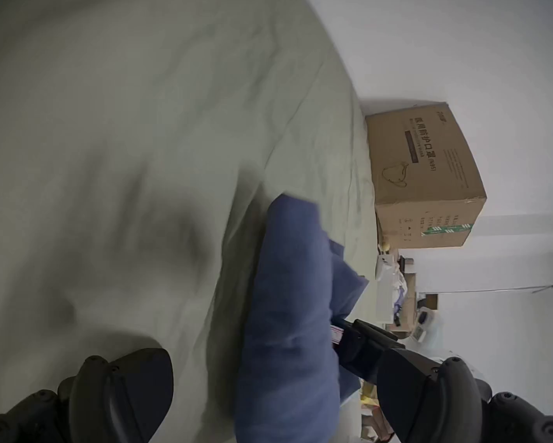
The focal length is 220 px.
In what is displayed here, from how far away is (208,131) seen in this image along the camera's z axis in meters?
0.131

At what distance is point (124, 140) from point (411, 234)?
118.7cm

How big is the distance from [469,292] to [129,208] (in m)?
3.536

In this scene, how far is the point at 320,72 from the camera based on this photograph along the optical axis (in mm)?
395

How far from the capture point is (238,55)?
0.167 metres

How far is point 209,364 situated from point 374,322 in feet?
2.592

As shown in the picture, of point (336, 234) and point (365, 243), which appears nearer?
point (336, 234)

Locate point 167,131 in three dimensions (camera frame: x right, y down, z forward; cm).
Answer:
(-5.8, -5.0, 10.5)

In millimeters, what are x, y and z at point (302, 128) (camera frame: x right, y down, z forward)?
(32, -118, 265)

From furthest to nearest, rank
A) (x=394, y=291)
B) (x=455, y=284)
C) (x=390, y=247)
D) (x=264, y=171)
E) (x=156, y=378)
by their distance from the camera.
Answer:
(x=455, y=284), (x=390, y=247), (x=394, y=291), (x=264, y=171), (x=156, y=378)

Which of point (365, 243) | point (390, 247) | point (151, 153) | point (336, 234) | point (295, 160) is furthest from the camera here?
point (390, 247)

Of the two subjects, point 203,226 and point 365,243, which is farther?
point 365,243

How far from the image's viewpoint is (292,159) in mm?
228

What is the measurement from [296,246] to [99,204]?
0.358ft

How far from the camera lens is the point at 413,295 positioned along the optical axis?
1631 millimetres

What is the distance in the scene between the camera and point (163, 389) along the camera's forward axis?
6.9 centimetres

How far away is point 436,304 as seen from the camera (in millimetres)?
2377

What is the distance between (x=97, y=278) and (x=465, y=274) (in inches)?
139.79

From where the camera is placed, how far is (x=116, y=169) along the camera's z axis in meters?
0.080

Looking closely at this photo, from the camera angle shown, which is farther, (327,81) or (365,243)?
(365,243)

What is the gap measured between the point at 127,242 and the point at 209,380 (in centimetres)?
9.6

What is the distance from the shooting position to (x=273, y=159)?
196mm

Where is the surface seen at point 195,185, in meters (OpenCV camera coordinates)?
(-0.045, -0.021, 0.119)
